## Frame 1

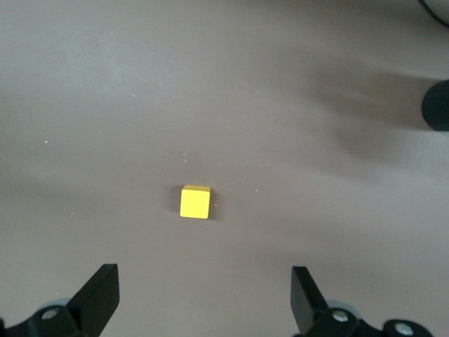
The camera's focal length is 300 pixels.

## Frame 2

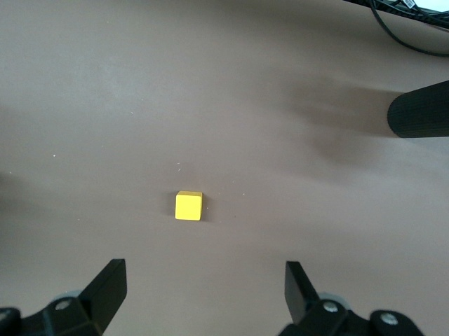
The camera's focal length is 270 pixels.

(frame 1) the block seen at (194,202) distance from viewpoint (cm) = 52.1
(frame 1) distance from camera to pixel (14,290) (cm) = 59.9
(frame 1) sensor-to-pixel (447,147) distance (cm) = 55.3
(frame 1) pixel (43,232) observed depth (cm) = 58.4
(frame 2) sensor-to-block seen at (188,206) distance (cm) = 53.7
